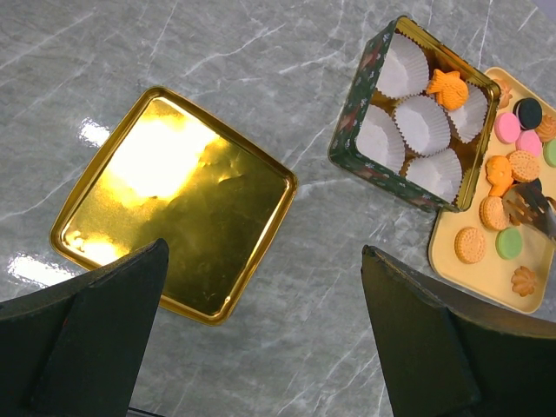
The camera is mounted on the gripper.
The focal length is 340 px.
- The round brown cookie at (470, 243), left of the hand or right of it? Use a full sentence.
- The side of the gripper that the round brown cookie at (470, 243) is on is the right.
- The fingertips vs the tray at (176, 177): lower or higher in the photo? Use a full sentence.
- In the photo, the fingertips appear lower than the tray at (176, 177).
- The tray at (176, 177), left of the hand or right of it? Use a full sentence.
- The side of the gripper that the tray at (176, 177) is on is the left.
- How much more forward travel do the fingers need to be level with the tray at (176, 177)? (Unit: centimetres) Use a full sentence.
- The tray at (176, 177) lies ahead of the gripper tips, along the gripper axis, by 15.1 centimetres.
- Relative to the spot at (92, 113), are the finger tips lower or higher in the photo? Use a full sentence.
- In the photo, the finger tips appear lower than the spot at (92, 113).
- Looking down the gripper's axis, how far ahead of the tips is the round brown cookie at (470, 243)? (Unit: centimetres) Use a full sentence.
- In the gripper's forward direction, the gap from the tips to the round brown cookie at (470, 243) measures 17.0 centimetres.
